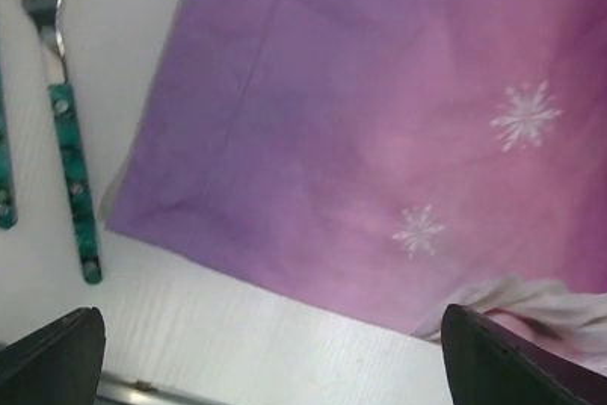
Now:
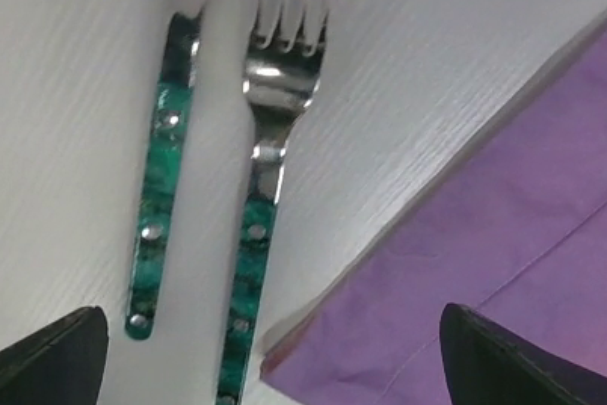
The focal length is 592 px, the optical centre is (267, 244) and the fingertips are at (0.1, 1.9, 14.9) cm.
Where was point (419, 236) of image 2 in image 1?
[168, 77]
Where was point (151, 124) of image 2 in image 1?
out of view
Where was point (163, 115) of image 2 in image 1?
out of view
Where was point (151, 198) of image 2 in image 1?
out of view
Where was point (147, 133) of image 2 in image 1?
out of view
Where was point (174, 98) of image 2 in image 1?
out of view
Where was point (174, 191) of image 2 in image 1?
out of view
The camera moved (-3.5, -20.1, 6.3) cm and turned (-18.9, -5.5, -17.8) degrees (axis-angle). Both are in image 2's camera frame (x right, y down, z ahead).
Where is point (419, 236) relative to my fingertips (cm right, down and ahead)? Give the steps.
Match in image 1: (168, 77)
Lens distortion: small
Corrected for the turn = (168, 77) rotated by (18.9, 5.5, 17.8) degrees = (312, -178)
Disparity in y = -178 - 236 = -414 px
Pixels from centre = -178 - 244 = -422 px
Depth = (focal length * move down - pixels from centre * move ahead) / disparity = (592 * (-20.1) - (-422) * 6.3) / (-414) = (-11899.2 - (-2658.6)) / (-414) = -9240.6 / (-414) = 22.3 cm
Right of the camera = (x - centre x) * depth / focal length = (419 - 267) * 22.3 / 592 = 5.7 cm
Down from the camera = (y - centre y) * depth / focal length = (236 - 244) * 22.3 / 592 = -0.3 cm
Offset = (right, down, depth) - fingertips = (5.7, -0.3, 22.3) - (0.1, 1.9, 14.9) = (5.6, -2.2, 7.4) cm
Between the fingers? no
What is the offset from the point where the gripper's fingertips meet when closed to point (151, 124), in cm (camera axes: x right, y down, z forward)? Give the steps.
Match in image 1: out of view, so can't triangulate
Depth ~ 20.0 cm
Right of the camera = (x - centre x) * depth / focal length = (151 - 267) * 20.0 / 592 = -3.9 cm
Down from the camera = (y - centre y) * depth / focal length = (124 - 244) * 20.0 / 592 = -4.1 cm
Offset = (right, down, depth) - fingertips = (-3.9, -4.1, 20.0) - (0.1, 1.9, 14.9) = (-4.0, -6.0, 5.1) cm
Between the fingers? no
